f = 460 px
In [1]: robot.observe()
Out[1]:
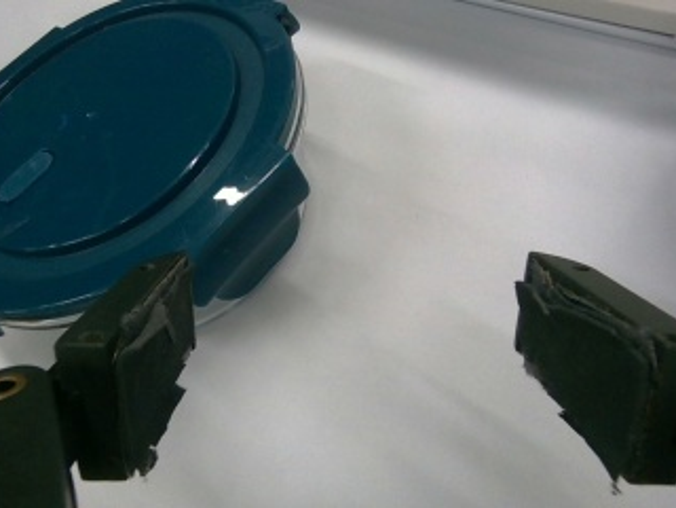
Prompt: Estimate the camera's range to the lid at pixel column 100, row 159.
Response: I'd estimate 0.146m.

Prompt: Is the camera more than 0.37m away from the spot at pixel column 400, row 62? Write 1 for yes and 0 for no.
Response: 0

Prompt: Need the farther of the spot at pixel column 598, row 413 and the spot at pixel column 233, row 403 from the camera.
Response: The spot at pixel column 233, row 403 is further away.

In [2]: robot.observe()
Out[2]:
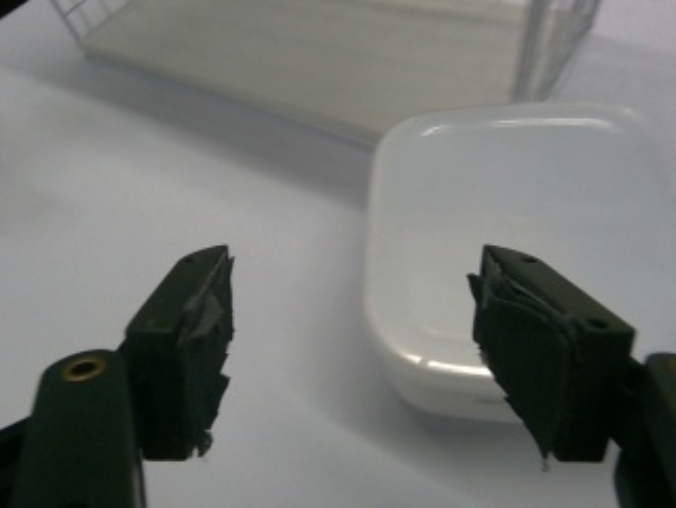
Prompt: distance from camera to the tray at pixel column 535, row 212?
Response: Around 0.178m.

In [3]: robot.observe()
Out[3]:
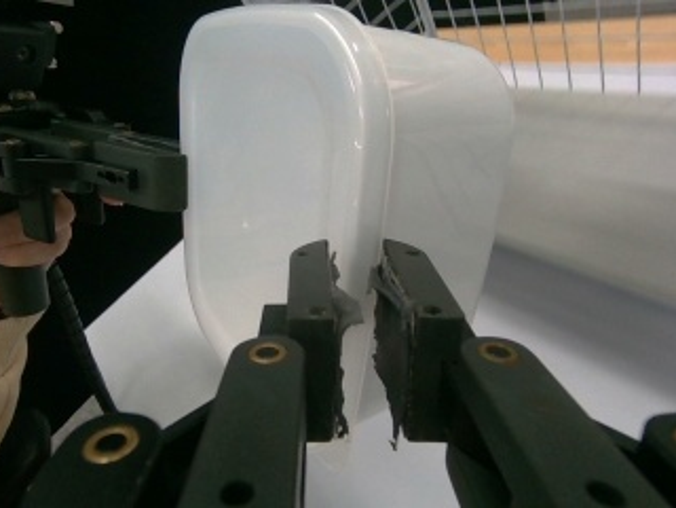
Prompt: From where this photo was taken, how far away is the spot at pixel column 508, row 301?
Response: Roughly 0.305m from the viewpoint.

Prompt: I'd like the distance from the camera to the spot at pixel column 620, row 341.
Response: Roughly 0.259m.

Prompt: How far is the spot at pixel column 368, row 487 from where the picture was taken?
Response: It's 0.265m away.

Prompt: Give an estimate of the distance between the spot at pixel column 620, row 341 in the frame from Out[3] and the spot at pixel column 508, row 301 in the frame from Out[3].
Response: About 0.066m, straight-line.

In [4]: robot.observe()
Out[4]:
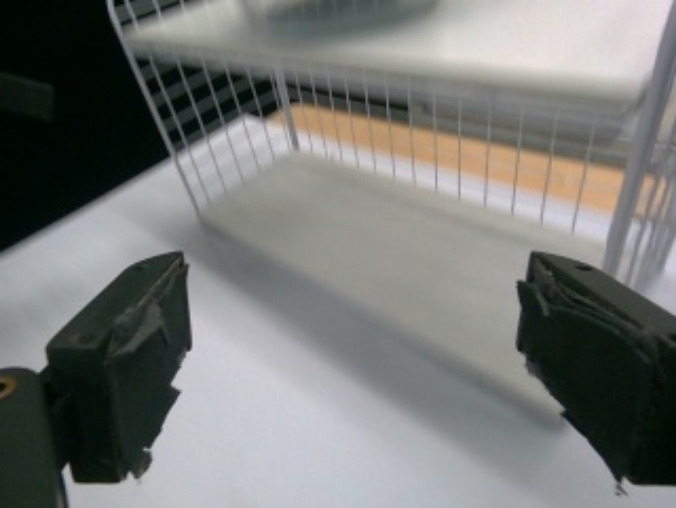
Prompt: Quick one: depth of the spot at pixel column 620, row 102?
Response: Depth: 0.151m.

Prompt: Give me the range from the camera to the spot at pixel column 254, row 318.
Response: Somewhere near 0.383m.

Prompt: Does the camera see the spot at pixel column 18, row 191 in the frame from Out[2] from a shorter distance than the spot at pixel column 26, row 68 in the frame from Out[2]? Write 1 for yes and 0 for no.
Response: 1

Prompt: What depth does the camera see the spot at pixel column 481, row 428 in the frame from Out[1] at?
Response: Estimated at 0.150m.

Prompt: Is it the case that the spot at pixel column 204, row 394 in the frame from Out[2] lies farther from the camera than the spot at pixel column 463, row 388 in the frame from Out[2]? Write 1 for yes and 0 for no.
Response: 0

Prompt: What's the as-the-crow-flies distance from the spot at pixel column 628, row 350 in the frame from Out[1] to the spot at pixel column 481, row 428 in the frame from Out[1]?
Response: Just about 0.092m.

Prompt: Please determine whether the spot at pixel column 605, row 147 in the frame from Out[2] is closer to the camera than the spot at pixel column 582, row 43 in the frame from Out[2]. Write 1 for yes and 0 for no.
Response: 1

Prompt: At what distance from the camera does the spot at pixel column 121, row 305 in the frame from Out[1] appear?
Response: 0.073m, roughly.

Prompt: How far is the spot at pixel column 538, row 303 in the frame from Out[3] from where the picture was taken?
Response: 0.294m or so.

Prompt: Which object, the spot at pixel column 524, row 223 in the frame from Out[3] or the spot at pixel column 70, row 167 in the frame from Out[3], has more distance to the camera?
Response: The spot at pixel column 524, row 223 in the frame from Out[3] is farther.

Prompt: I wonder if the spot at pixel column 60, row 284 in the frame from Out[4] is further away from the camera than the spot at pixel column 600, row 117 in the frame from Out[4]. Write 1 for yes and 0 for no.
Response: 1

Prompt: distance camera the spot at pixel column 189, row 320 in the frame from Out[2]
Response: 0.073m, roughly.

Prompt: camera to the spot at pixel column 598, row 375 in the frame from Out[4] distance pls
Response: I'd estimate 0.077m.

